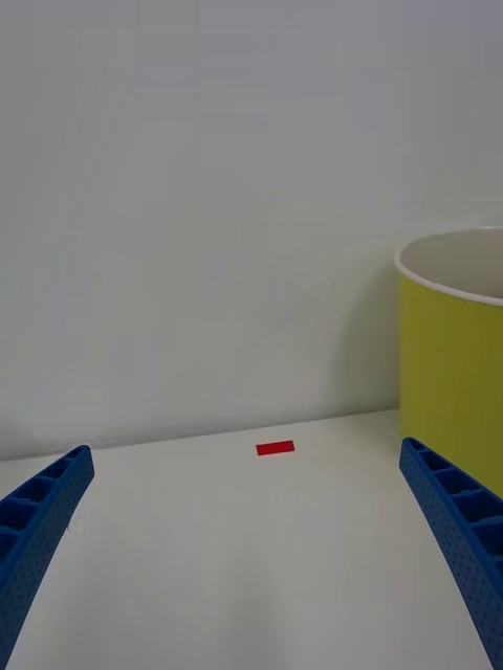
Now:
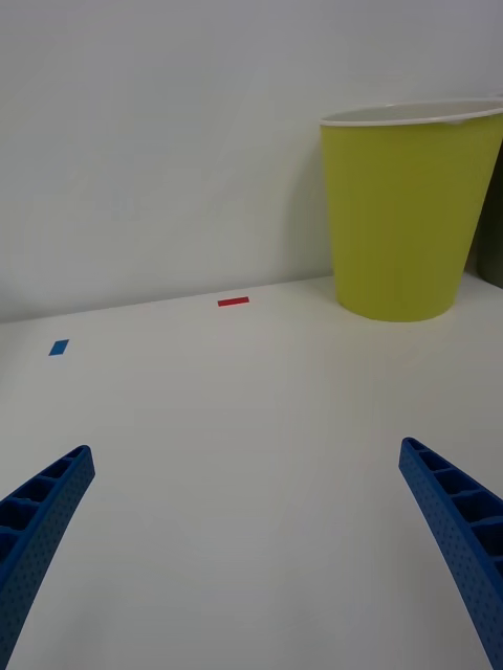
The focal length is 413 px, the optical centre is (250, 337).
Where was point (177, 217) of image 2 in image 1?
[211, 348]
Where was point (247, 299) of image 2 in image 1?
[292, 446]
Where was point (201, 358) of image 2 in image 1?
[243, 556]
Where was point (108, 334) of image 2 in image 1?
[124, 494]
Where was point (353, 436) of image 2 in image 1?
out of view
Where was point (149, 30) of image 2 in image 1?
[190, 149]
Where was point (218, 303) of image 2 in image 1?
[256, 447]
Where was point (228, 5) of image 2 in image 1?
[288, 121]
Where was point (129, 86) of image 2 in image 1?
[162, 209]
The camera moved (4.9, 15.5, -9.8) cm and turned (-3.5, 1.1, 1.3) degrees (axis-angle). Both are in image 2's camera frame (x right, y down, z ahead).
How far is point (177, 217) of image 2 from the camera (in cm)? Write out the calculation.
Match in image 1: (211, 348)
Lens distortion: small
Without the rotation = (211, 348) rotated by (3.5, -1.1, -1.3) degrees = (203, 324)
Shift in y = 324 − 217 = 107 px
Pixels from centre = 324 − 337 = -13 px
Depth = (focal length × move down − pixels from centre × move ahead) ÷ shift = (413 × 15.5 − (-13) × (-9.8)) ÷ 107 = (6401.5 − 127.4) ÷ 107 = 6274.1 ÷ 107 = 58.6 cm
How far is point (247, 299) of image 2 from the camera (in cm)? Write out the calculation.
Match in image 1: (292, 446)
Lens distortion: small
Without the rotation = (292, 446) rotated by (3.5, -1.1, -1.3) degrees = (286, 418)
Shift in y = 418 − 299 = 119 px
Pixels from centre = 418 − 337 = 81 px
Depth = (focal length × move down − pixels from centre × move ahead) ÷ shift = (413 × 15.5 − 81 × (-9.8)) ÷ 119 = (6401.5 − (-793.8)) ÷ 119 = 7195.3 ÷ 119 = 60.5 cm
